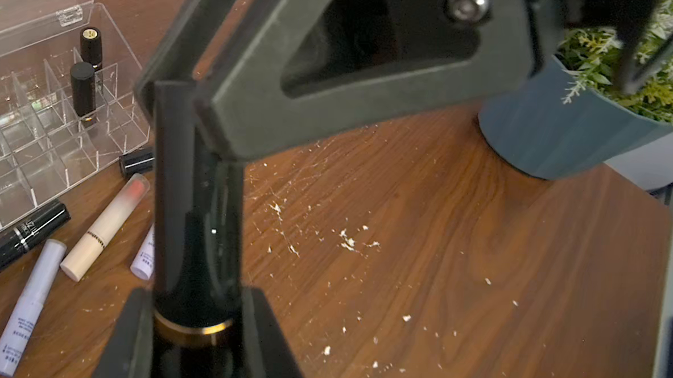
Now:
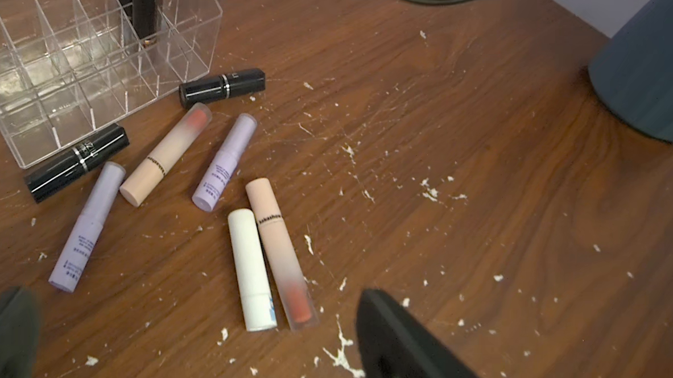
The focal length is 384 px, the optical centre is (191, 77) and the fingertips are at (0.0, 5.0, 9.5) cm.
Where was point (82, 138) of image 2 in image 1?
[23, 217]
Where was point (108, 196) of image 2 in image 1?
[48, 275]
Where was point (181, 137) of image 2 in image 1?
[120, 208]
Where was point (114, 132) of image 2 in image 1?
[55, 208]
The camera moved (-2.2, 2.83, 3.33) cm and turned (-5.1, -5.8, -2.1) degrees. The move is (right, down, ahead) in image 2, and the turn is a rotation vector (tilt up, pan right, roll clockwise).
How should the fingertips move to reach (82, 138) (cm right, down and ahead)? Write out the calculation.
Same point in image 1: (23, 217)
Lens distortion: small, but non-square pixels can throw off triangulation
Estimated depth ≈ 30.6 cm
Right of the camera ≈ -8.7 cm
Down from the camera ≈ 4.5 cm
From the fingertips = (right, down, depth) - fingertips = (-8.7, 4.5, 30.6) - (0.0, 5.0, 9.5) = (-8.7, -0.5, 21.1) cm
Is that point where the fingertips would close? no
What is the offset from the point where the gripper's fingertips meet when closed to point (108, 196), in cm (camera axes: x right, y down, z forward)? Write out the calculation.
Same point in image 1: (48, 275)
Lens distortion: small, but non-square pixels can throw off triangulation
Estimated depth ≈ 26.8 cm
Right of the camera ≈ -5.8 cm
Down from the camera ≈ 7.7 cm
From the fingertips = (right, down, depth) - fingertips = (-5.8, 7.7, 26.8) - (0.0, 5.0, 9.5) = (-5.8, 2.7, 17.3) cm
Is that point where the fingertips would close? no
